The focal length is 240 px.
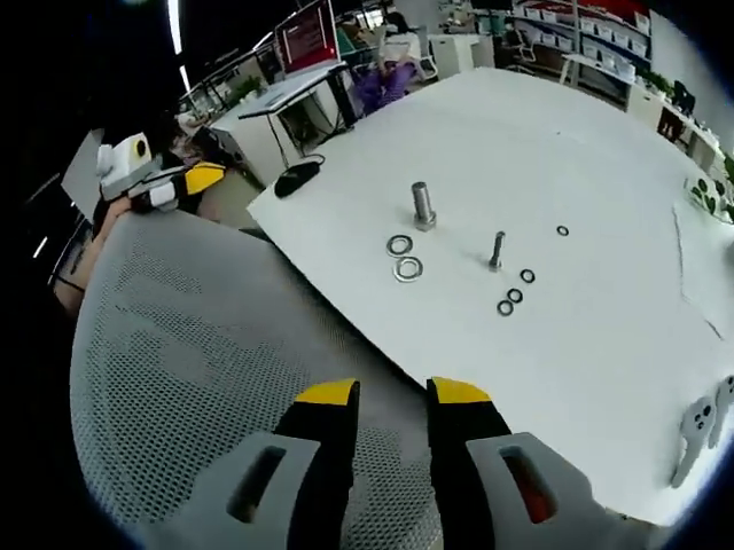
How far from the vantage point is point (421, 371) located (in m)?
0.232

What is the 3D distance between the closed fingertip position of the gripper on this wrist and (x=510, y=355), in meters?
0.152

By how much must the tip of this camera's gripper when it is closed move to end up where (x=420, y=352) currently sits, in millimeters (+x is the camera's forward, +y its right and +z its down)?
(116, 28, 27)

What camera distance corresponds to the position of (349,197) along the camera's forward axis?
0.404 m

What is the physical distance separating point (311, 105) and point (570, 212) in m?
2.619

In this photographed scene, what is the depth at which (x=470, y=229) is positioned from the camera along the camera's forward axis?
0.305 m

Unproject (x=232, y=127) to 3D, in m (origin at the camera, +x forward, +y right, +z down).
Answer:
(1.520, -1.317, -1.283)

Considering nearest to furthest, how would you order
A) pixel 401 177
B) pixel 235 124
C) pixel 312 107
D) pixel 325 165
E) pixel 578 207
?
1. pixel 578 207
2. pixel 401 177
3. pixel 325 165
4. pixel 235 124
5. pixel 312 107

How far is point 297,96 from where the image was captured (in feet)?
1.512

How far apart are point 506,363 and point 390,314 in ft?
0.460

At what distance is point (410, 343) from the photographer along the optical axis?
251mm

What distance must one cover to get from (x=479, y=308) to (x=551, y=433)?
0.166 m

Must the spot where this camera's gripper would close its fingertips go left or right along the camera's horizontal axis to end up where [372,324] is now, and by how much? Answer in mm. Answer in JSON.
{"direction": "left", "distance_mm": 23}

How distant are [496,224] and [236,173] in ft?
11.769

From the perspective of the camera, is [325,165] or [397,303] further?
[325,165]

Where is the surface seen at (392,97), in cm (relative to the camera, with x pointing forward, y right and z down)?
(166.3, 8.5, -150.4)

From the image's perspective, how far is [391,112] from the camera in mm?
574

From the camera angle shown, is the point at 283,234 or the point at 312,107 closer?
the point at 283,234

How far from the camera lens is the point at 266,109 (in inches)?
17.40

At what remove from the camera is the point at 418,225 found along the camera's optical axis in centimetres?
32.5

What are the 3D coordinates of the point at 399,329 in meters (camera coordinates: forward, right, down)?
(0.262, 0.019, 0.061)

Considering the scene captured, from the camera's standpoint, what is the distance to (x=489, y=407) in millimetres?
78

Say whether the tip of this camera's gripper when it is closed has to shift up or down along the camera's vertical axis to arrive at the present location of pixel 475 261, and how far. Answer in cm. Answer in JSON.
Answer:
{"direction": "up", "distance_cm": 7.0}

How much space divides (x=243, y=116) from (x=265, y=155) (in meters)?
1.496

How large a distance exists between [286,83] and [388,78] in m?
1.652

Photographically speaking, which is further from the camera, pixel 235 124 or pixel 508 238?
pixel 235 124

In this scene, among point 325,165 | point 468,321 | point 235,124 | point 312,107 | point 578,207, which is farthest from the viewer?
point 312,107
